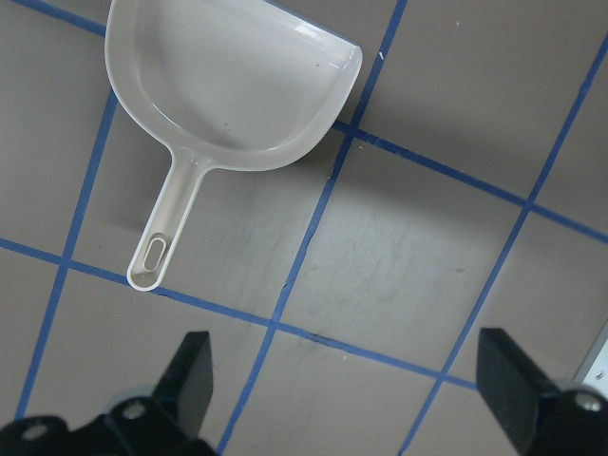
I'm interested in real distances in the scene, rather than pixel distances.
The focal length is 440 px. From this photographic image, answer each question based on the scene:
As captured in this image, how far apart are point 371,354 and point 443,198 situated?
0.212 metres

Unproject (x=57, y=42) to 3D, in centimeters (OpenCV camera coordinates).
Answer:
(-24.2, -17.6, 42.1)

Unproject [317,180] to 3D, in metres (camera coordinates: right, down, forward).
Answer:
(0.007, -0.051, 0.492)

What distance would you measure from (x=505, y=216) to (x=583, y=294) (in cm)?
16.5

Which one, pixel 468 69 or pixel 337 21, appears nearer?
pixel 337 21

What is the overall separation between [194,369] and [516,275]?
526 mm

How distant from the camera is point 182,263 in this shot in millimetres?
493

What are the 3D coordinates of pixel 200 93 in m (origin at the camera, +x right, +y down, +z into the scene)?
(-0.112, -0.135, 0.448)

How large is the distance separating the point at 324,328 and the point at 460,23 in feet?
1.227

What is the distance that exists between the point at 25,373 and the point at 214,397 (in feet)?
0.696

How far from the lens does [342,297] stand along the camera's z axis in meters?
0.531

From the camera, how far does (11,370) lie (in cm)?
49.3

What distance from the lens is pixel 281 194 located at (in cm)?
48.9

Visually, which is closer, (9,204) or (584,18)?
(9,204)

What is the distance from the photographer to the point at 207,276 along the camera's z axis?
0.500 metres

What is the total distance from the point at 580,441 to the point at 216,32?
444mm

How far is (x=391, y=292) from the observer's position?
53.8cm

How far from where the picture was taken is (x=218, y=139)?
46.1cm

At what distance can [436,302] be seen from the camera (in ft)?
1.807

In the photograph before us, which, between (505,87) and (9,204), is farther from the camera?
(505,87)

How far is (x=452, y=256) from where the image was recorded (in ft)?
1.766
